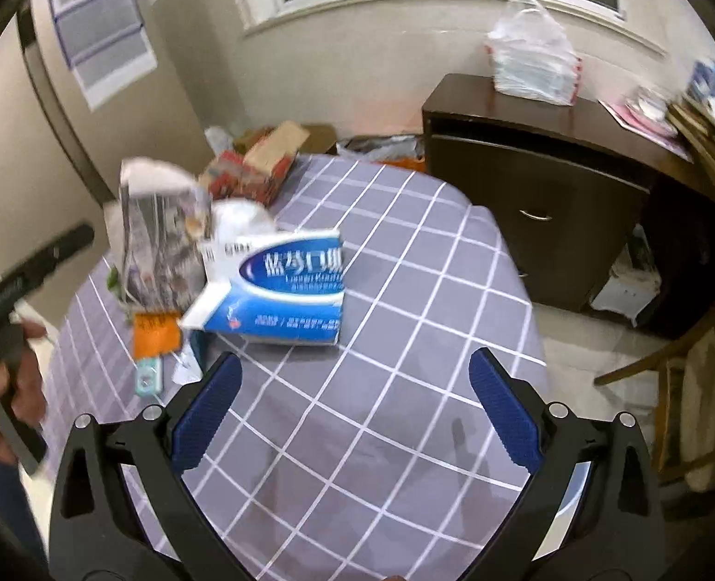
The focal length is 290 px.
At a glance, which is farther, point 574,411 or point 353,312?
point 574,411

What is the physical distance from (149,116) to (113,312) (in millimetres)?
827

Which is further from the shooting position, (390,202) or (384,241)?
(390,202)

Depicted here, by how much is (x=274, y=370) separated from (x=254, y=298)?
56 mm

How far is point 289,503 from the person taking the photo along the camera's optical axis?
12.5cm

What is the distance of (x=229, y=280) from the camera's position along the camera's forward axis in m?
0.21

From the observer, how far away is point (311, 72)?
88.9 cm

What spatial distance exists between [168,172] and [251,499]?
261mm

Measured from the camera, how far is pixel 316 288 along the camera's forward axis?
0.648 ft

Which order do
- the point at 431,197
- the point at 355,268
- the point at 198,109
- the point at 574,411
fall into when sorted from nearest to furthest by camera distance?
the point at 355,268 < the point at 431,197 < the point at 574,411 < the point at 198,109

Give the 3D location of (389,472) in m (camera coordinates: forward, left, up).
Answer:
(0.129, -0.017, -0.098)

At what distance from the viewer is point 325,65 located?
84.3 centimetres

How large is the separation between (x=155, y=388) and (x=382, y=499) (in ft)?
0.61

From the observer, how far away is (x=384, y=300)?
0.628ft

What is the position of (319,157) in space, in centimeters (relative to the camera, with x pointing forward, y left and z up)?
(32.0, 4.7, 16.2)

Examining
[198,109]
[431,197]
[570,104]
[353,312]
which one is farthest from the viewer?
[198,109]

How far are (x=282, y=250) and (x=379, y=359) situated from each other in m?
0.10

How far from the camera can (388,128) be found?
1.00m

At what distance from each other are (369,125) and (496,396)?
117.0cm

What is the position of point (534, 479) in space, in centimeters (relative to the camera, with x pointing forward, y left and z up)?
(4.5, -4.0, -4.5)

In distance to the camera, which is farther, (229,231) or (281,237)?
(229,231)

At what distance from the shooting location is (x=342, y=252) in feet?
0.73

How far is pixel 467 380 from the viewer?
0.15 metres
